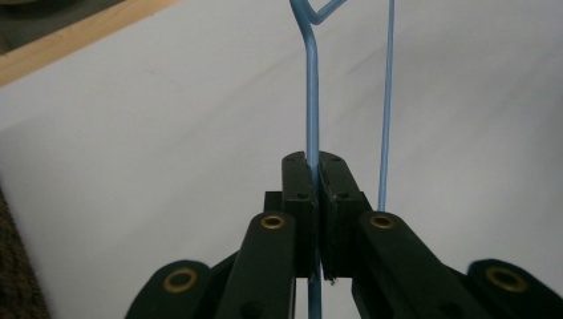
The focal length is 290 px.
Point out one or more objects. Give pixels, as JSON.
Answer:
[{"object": "wire", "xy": [312, 100]}]

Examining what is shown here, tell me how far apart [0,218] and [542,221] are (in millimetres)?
416

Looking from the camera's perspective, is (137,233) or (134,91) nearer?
(137,233)

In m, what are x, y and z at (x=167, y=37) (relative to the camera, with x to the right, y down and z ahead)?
(-0.138, -0.148, 0.347)

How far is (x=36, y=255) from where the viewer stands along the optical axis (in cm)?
22.1

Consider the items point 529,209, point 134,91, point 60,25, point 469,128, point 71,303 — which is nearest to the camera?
point 71,303

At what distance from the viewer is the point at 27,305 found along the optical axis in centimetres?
18.4

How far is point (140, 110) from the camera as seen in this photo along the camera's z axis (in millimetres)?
291

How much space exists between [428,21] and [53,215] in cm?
43.4

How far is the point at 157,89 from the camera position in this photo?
12.00 inches

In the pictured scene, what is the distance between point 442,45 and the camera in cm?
32.0

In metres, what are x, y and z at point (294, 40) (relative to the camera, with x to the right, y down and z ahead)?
(0.014, -0.139, 0.336)

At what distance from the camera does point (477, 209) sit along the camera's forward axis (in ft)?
0.740

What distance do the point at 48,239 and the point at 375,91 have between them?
317mm

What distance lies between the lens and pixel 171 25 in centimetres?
35.9

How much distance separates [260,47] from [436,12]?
22.0 centimetres

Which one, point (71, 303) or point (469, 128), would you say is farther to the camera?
point (469, 128)

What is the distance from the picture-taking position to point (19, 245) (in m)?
0.218
